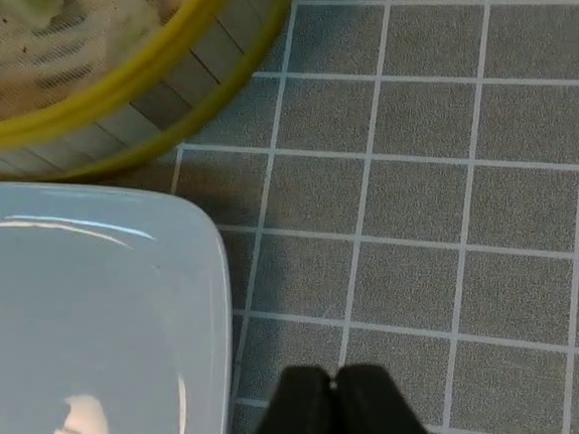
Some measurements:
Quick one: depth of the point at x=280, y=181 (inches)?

17.0 in

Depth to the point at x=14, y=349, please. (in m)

0.443 m

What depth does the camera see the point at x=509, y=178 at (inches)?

15.8 in

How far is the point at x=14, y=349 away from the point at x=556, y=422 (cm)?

25.1 cm

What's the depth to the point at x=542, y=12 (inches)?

16.4 in

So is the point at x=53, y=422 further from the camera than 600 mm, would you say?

no

